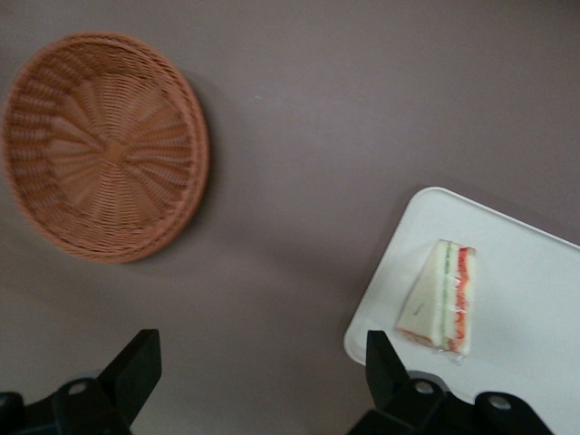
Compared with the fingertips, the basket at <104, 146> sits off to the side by 251 mm left.
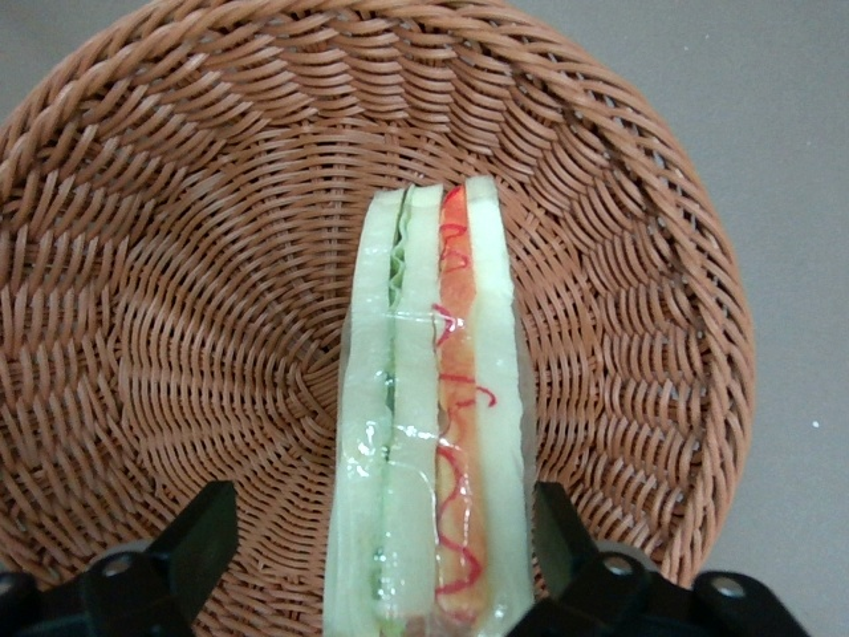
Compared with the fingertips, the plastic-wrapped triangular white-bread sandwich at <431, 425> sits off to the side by 13 mm right.
